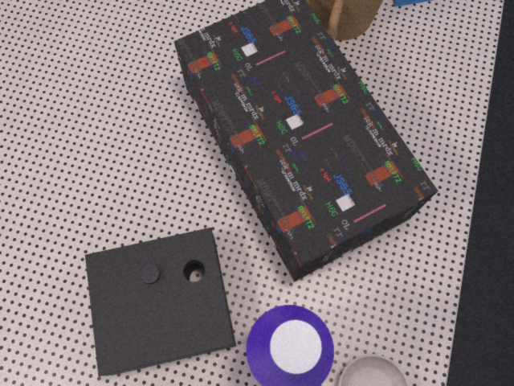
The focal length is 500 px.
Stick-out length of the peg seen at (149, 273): 0.006 meters
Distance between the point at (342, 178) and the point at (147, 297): 0.207 meters
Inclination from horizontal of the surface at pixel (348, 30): 83 degrees
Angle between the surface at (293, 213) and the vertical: 90 degrees
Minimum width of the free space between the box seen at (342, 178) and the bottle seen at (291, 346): 0.039 meters
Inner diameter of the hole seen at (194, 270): 0.021 meters
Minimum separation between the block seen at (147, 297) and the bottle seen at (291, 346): 0.013 meters
